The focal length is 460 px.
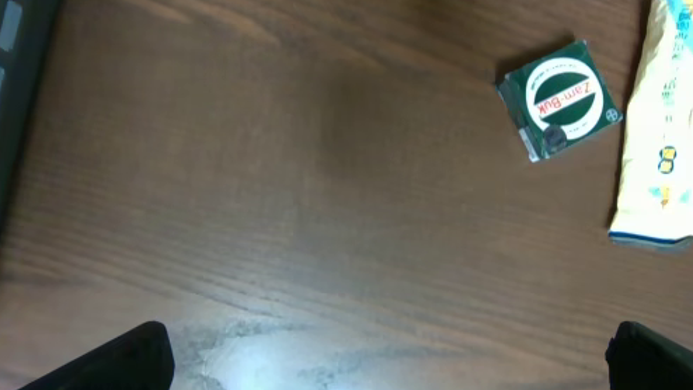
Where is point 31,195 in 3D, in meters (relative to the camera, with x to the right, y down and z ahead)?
(-0.196, 0.000, 0.301)

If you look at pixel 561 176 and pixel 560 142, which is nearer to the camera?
pixel 560 142

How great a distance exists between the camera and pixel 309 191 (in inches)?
12.14

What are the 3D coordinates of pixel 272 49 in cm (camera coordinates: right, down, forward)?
(-4.9, -9.8, 31.2)

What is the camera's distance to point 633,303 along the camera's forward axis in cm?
31.5

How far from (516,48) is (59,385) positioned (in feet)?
1.071

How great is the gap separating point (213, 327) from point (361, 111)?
0.563 feet

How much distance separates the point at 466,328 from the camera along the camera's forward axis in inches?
12.17

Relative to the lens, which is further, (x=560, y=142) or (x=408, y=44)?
(x=408, y=44)

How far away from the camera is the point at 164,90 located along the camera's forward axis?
12.10 inches

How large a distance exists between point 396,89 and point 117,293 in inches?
8.86

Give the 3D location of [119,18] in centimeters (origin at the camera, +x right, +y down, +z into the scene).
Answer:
(-14.8, -11.5, 30.8)

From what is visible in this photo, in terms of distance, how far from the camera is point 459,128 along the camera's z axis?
0.314 m

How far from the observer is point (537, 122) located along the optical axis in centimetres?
29.2

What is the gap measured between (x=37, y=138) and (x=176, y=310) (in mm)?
139

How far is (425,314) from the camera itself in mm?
308

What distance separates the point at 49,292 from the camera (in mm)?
299

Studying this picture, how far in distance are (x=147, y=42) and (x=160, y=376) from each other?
0.267 metres

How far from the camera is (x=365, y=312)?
1.006ft

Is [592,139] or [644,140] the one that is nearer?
[644,140]

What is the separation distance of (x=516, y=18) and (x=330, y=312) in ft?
0.808
